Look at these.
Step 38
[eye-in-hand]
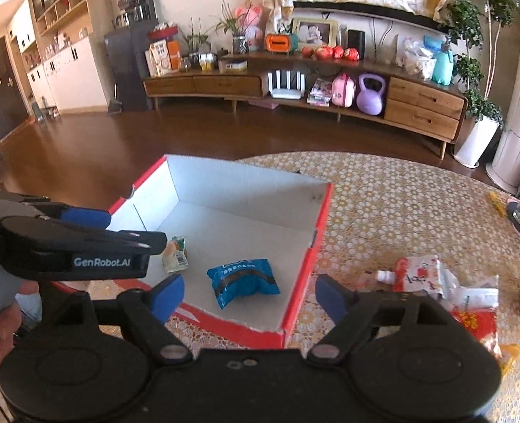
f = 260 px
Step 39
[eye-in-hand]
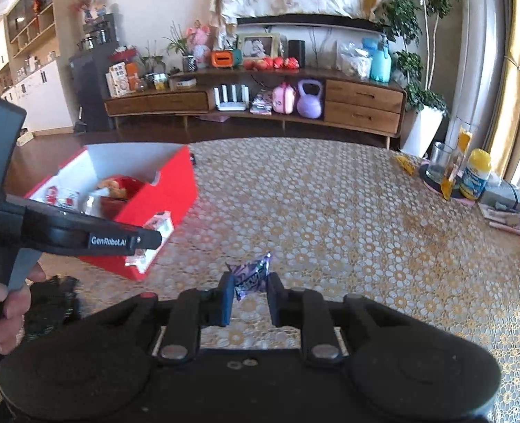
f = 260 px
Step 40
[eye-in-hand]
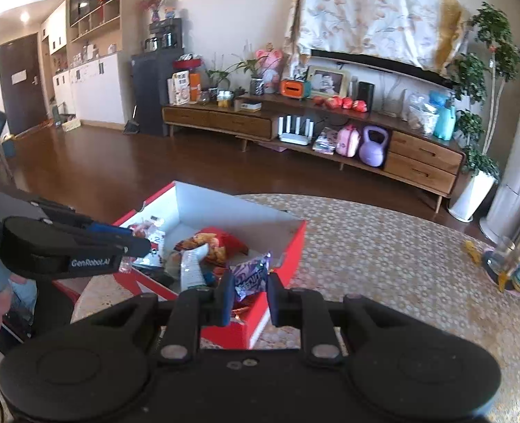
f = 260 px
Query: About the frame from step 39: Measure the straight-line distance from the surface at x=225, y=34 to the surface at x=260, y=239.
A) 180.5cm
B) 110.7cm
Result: A
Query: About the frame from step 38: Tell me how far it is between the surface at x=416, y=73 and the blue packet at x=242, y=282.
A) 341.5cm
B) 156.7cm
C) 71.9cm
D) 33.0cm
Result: B
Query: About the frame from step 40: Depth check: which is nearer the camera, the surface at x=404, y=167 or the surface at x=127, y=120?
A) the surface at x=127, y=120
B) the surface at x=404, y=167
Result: B
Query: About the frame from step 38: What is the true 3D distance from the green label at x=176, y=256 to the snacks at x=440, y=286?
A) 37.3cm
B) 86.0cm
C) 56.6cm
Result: A
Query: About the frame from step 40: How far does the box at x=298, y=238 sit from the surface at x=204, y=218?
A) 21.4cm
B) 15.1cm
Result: A
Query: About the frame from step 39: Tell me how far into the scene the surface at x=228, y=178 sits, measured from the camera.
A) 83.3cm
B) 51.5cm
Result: B
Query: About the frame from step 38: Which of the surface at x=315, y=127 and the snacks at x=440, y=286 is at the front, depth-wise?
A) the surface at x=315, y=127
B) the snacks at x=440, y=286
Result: B
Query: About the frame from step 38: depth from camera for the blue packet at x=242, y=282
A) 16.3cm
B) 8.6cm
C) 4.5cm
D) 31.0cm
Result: D
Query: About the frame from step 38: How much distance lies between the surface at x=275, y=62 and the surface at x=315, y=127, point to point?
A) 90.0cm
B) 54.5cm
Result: B
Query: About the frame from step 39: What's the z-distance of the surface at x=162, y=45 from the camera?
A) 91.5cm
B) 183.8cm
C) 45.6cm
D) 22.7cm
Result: B
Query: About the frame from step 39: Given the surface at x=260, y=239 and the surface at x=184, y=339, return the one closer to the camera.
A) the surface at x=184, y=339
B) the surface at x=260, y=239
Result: A
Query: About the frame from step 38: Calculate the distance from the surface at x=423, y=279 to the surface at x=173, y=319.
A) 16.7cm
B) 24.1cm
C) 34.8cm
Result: C
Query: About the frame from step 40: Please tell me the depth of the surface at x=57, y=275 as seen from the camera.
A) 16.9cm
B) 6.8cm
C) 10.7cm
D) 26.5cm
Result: C
